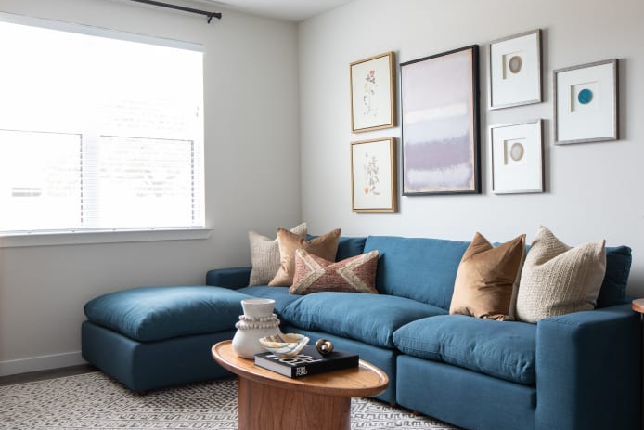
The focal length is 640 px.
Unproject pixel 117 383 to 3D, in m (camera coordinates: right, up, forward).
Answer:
(-1.25, -1.03, 3.80)

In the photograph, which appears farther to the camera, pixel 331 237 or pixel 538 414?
pixel 331 237

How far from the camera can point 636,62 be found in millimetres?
3336

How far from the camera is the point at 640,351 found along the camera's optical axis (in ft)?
9.15

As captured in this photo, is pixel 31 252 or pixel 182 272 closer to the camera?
pixel 31 252

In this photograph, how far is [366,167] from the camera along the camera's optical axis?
4.88 metres

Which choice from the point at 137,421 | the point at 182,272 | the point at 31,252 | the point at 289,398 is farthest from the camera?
the point at 182,272

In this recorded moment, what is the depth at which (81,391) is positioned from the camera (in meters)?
3.61

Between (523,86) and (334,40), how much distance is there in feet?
6.09

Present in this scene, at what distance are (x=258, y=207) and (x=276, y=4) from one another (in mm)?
1611

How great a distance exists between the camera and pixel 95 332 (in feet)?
13.1

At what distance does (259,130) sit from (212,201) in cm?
75

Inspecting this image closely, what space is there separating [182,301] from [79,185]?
123 cm

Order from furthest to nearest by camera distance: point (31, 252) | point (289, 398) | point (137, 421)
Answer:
1. point (31, 252)
2. point (137, 421)
3. point (289, 398)

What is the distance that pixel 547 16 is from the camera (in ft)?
12.2

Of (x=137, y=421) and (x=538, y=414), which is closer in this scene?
(x=538, y=414)

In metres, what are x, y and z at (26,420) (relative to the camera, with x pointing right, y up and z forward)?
(-1.49, -1.03, 3.10)

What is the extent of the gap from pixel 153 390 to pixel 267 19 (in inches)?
126

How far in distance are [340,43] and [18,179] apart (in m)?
2.64

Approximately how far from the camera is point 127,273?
4502 millimetres

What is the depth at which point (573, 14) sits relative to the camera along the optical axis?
11.8ft

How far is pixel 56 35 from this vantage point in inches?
166

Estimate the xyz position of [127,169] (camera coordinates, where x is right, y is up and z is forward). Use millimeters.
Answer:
(-1411, 330, 4539)
